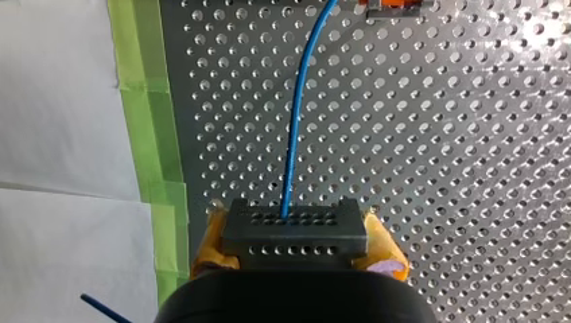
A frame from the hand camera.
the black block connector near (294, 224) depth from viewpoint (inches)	4.7
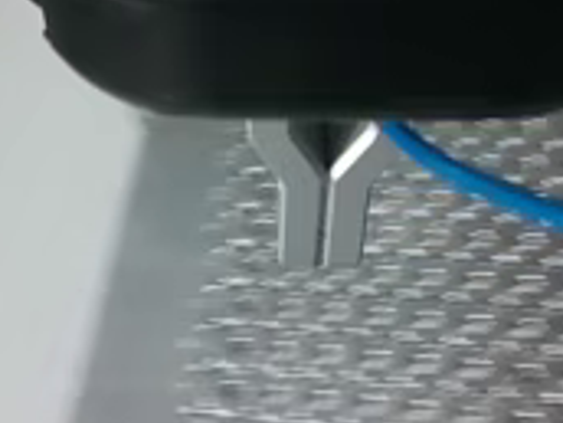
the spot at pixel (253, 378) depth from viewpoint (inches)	16.8
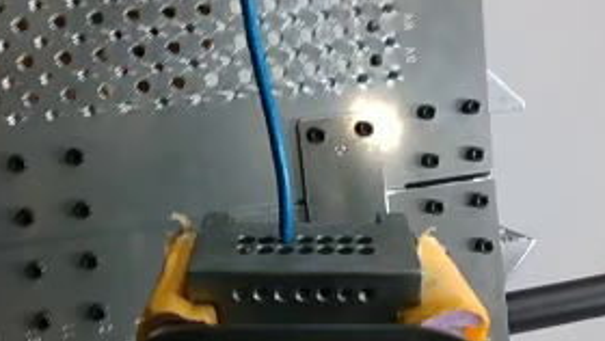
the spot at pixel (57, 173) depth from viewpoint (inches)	14.4
